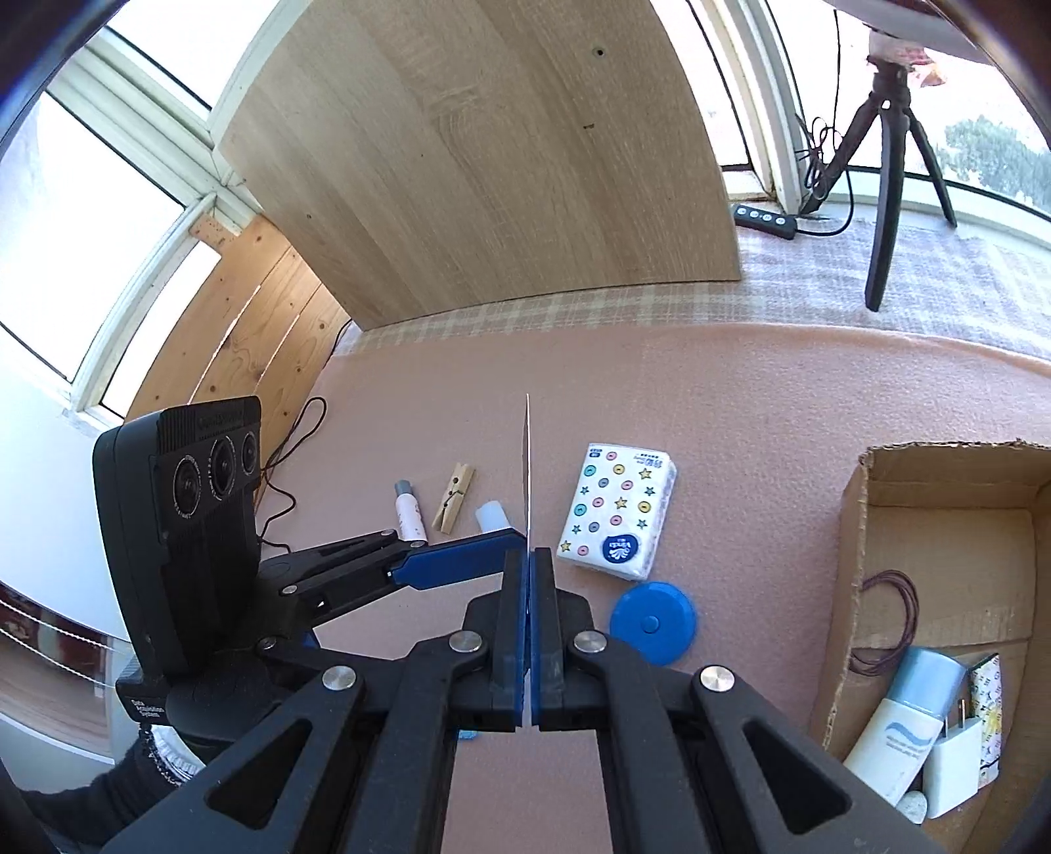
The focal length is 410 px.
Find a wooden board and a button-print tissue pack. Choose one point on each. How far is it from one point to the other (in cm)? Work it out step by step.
Wooden board: at (493, 165), depth ≈ 28.0 cm
Button-print tissue pack: at (618, 513), depth ≈ 22.5 cm
Difference across the image ≈ 29.2 cm
Depth difference = 28.0 - 22.5 = 5.5 cm
Straight-line distance = sqrt(difference across the image^2 + depth difference^2) = sqrt(29.2^2 + 5.5^2) = 29.7 cm
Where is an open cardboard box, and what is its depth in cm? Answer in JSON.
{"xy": [848, 592], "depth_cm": 12.5}
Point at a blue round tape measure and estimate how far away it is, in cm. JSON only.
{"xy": [654, 623], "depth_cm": 20.1}
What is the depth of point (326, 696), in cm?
5.9
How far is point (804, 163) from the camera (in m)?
0.219
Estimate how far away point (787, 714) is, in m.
0.148
